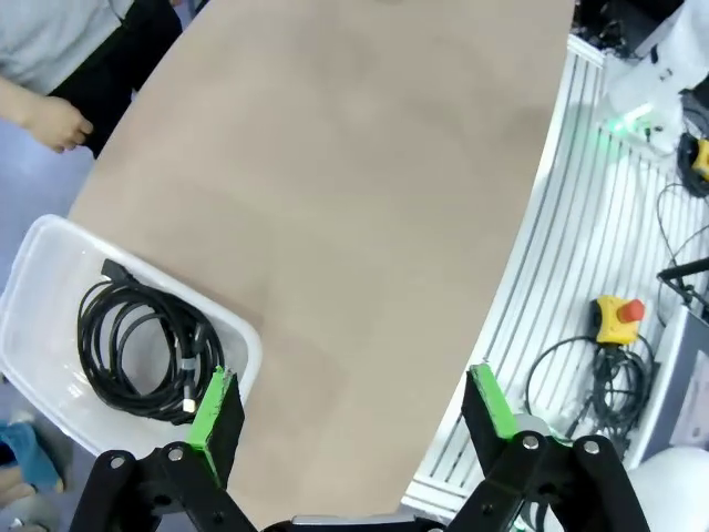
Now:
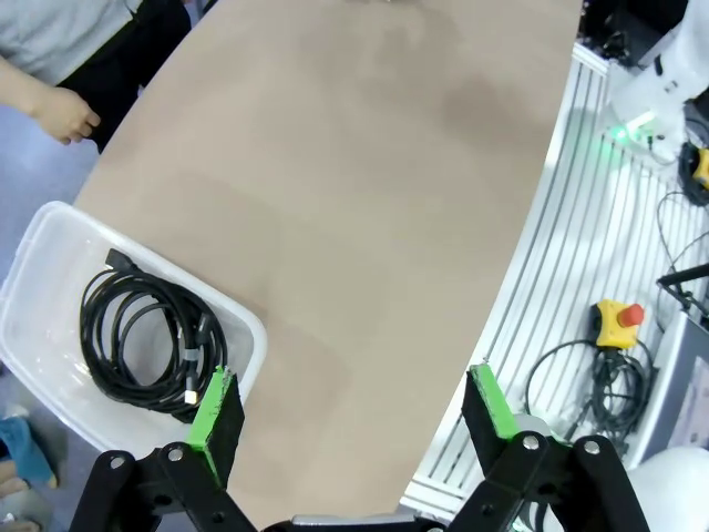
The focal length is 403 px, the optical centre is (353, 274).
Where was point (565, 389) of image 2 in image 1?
[565, 386]
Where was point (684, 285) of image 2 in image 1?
[685, 279]
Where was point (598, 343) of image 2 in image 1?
[598, 339]
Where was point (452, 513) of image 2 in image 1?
[453, 512]
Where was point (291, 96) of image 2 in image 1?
[282, 99]
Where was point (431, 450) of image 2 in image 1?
[432, 449]
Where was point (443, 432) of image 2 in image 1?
[444, 432]
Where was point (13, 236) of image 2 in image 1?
[13, 243]
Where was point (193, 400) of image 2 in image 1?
[191, 408]
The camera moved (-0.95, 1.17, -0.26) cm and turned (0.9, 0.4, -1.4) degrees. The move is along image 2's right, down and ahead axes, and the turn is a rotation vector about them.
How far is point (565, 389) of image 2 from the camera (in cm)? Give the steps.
Same point in image 1: (565, 386)
Lens distortion: too large to triangulate
Estimated depth: about 63.3 cm
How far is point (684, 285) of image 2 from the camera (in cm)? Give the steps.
Same point in image 1: (685, 279)
Lens distortion: too large to triangulate
Estimated depth: about 68.0 cm
